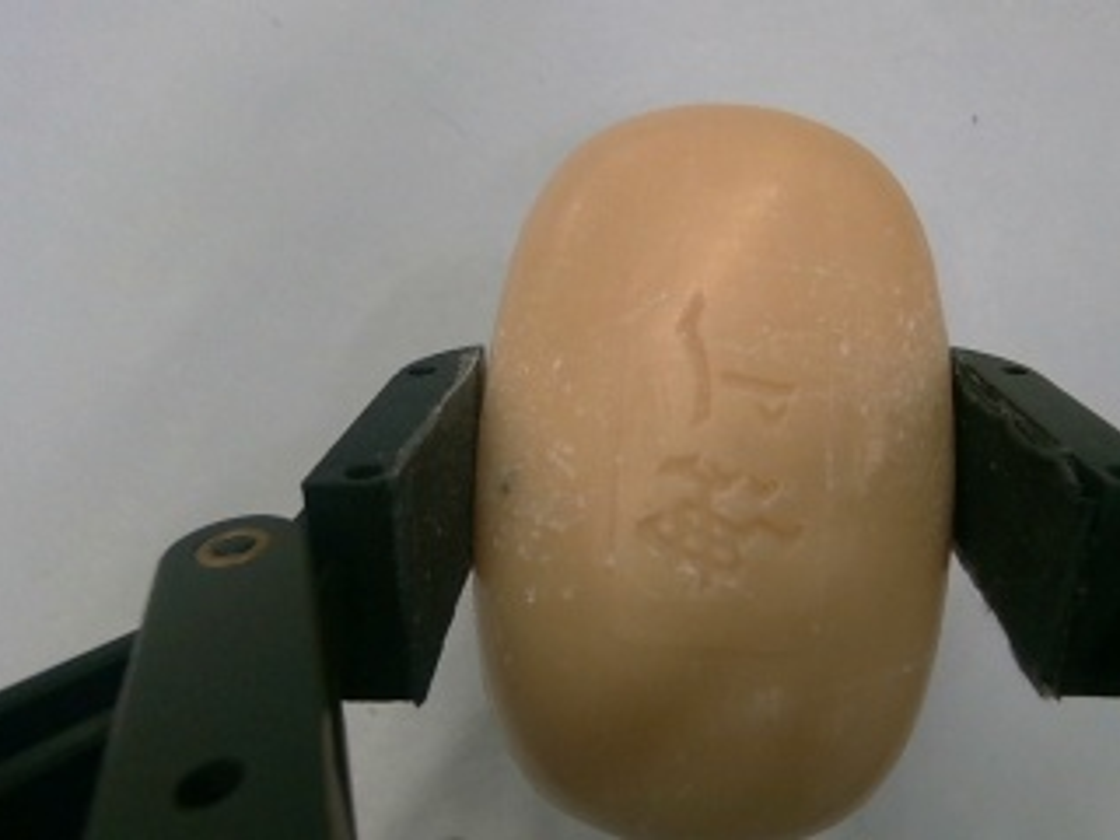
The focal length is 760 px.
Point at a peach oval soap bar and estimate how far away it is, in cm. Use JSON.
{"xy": [715, 460], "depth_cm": 8.0}
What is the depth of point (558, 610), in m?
0.082
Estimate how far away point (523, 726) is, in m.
0.086
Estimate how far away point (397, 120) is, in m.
0.152
